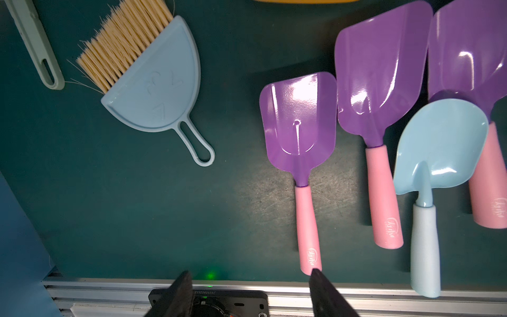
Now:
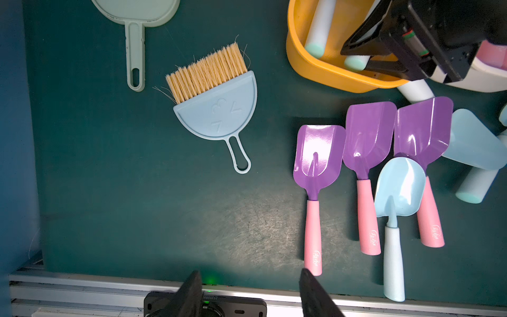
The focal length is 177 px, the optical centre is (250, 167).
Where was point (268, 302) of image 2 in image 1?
[269, 293]
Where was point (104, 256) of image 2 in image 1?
[103, 262]
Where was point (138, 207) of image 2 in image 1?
[113, 216]
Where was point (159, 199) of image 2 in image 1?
[129, 206]
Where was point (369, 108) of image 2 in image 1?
[376, 26]
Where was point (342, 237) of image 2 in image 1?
[349, 223]
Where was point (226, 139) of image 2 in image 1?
[175, 126]
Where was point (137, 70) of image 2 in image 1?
[46, 61]
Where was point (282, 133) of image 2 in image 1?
[247, 101]
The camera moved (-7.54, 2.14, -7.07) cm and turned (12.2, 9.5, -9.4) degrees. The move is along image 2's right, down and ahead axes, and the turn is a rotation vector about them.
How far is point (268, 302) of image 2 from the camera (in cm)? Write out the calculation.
Same point in image 1: (269, 293)
Lens distortion: small, but non-square pixels can throw off triangulation
Depth by eye ≈ 29.7 cm
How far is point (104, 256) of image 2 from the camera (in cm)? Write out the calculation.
Same point in image 1: (103, 262)
Lens distortion: small, but non-square pixels can throw off triangulation
Depth by eye ≈ 28.4 cm
